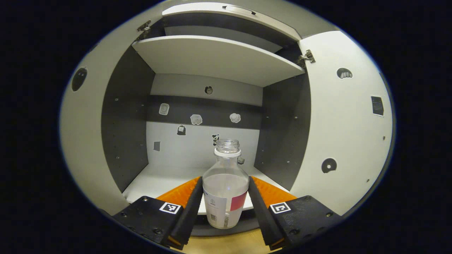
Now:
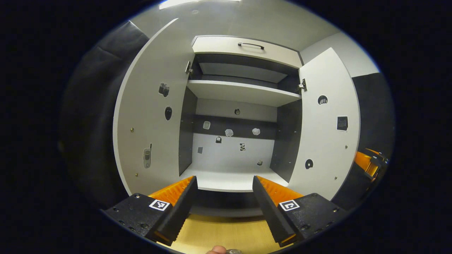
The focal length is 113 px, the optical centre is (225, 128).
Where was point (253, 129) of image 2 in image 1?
[231, 115]
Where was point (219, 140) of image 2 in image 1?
[183, 131]
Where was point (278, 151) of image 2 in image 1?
[266, 145]
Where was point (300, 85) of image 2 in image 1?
[303, 56]
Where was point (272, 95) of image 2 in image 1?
[264, 65]
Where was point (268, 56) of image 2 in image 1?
[261, 20]
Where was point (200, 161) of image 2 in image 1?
[158, 162]
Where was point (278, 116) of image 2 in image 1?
[264, 99]
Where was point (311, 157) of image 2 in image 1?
[332, 155]
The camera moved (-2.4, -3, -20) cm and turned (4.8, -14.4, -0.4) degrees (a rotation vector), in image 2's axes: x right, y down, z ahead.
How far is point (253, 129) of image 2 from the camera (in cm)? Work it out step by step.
In image 1: (231, 115)
Lens distortion: small
Corrected for the turn = (231, 115) rotated by (-4.8, 14.4, 0.4) degrees = (260, 124)
Parallax in x = 260 - 253 = 7 px, too small to triangulate
Depth by eye ≈ 65.0 cm
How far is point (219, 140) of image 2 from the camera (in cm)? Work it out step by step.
In image 1: (183, 131)
Lens distortion: small
Corrected for the turn = (183, 131) rotated by (-4.8, 14.4, 0.4) degrees = (213, 140)
Parallax in x = 213 - 219 = -6 px, too small to triangulate
Depth by eye ≈ 64.4 cm
